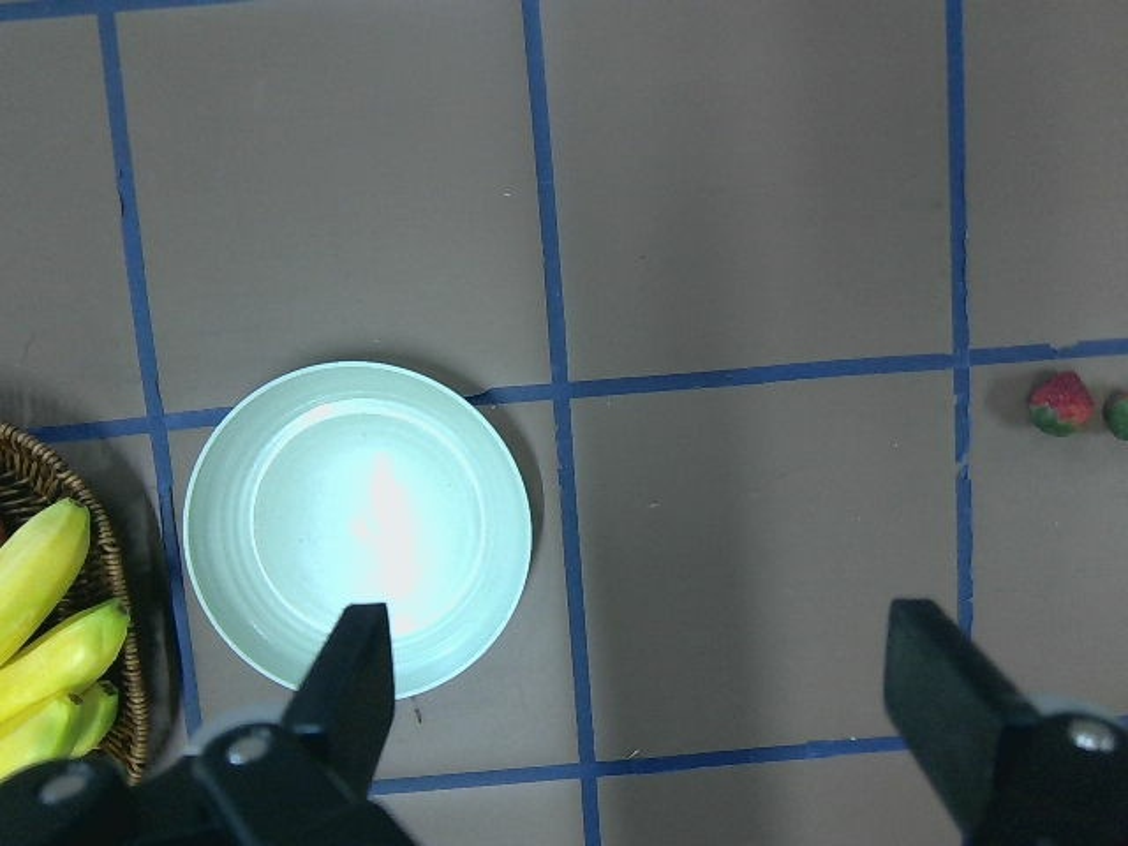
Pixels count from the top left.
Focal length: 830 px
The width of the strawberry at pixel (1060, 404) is 3.3cm.
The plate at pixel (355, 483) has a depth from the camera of 48.5cm.
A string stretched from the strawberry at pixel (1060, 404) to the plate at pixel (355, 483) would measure 40.8cm.
